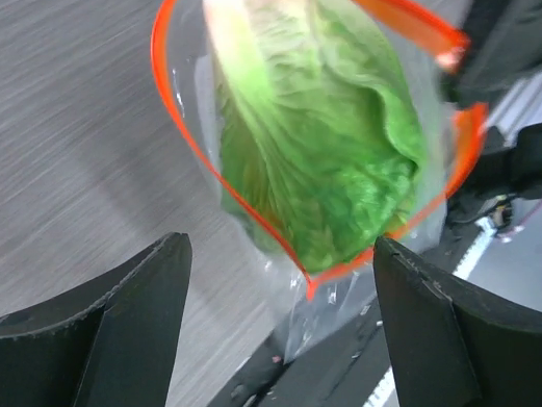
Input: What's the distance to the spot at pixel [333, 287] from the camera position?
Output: About 47.9 centimetres from the camera.
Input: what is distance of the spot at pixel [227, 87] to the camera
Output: 19.6 centimetres.
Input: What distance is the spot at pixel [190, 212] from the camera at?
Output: I'd estimate 41.4 centimetres.
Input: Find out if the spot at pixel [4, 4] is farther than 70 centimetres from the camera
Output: no
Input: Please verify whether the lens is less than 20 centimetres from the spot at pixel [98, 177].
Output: no
